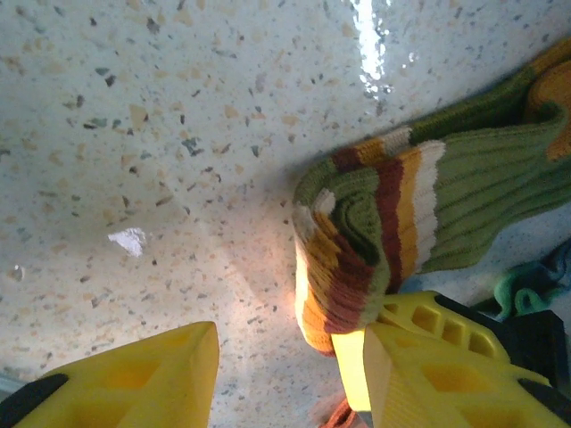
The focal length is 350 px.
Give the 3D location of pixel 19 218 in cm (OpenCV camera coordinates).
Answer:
(-6.2, 0.1, 8.0)

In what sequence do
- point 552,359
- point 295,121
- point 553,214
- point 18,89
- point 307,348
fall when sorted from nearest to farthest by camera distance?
point 18,89
point 295,121
point 552,359
point 307,348
point 553,214

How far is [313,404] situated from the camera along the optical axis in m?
0.244

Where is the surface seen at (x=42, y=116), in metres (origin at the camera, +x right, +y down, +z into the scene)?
(-0.049, -0.020, 0.070)

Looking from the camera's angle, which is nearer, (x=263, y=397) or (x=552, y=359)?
(x=552, y=359)

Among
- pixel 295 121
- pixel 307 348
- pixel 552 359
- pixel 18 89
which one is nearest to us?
pixel 18 89

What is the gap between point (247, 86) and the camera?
84 millimetres

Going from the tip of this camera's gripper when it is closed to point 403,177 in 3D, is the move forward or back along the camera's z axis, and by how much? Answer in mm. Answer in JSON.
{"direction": "forward", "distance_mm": 20}

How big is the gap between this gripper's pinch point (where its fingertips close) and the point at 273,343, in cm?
7.9

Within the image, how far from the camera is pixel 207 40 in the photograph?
0.242 ft

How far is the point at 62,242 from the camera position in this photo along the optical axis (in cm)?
8.8

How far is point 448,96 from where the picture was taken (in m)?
0.114

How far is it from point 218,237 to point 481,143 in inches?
3.72

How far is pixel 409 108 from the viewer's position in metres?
0.110

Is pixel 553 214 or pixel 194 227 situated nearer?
pixel 194 227

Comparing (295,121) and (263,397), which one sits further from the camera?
(263,397)

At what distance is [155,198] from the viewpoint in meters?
0.092

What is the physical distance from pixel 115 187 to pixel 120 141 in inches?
0.50

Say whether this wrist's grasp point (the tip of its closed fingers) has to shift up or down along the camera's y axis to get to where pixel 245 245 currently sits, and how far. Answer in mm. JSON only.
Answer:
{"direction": "up", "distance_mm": 23}

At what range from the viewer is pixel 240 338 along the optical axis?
151 mm

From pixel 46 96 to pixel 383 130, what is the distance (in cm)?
9.0

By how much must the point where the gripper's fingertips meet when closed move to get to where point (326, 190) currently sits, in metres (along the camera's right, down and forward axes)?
(0.010, -0.041, 0.008)

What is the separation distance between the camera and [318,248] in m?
0.101

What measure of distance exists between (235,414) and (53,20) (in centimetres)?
20.5

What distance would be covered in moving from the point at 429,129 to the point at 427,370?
0.076 metres

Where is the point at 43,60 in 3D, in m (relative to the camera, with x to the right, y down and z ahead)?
(-0.045, -0.029, 0.064)
